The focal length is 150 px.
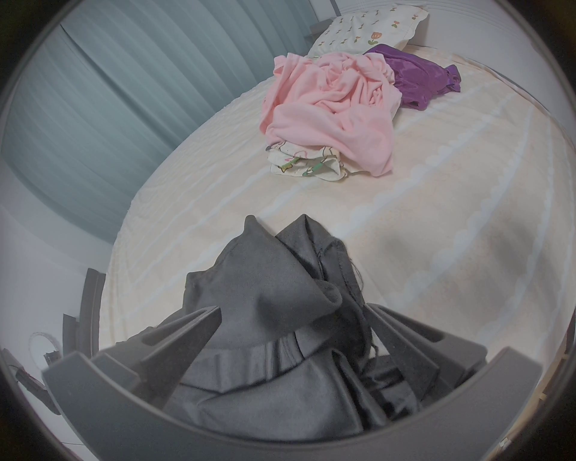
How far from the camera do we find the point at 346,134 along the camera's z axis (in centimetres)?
12.1

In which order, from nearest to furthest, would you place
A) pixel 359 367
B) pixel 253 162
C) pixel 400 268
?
pixel 359 367
pixel 400 268
pixel 253 162

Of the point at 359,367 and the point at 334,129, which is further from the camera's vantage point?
the point at 334,129

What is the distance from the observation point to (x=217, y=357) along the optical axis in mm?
125

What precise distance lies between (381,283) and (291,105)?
22.0 centimetres

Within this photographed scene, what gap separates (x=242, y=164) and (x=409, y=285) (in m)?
0.30

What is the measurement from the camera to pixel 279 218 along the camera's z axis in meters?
0.18

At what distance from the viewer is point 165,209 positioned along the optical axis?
14.59 inches

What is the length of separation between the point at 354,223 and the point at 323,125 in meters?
0.10

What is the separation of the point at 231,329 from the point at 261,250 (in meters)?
0.09

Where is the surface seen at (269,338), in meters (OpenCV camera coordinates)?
(-0.015, 0.090, 0.115)

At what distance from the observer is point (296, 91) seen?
16.3 cm

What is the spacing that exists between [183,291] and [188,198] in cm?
21.6

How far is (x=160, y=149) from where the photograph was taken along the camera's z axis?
1012 mm

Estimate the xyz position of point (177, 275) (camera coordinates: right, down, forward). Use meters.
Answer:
(-0.183, 0.074, 0.219)

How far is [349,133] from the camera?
0.12 metres

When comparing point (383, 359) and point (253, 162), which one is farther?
point (253, 162)

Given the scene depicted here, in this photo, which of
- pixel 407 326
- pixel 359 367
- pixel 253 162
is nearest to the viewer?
pixel 407 326

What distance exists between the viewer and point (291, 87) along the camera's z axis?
0.551 feet

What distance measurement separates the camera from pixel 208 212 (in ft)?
0.83

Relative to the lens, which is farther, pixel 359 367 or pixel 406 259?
pixel 406 259

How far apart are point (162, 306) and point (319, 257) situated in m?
0.28

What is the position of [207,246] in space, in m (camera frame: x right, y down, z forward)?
(-0.119, 0.023, 0.213)
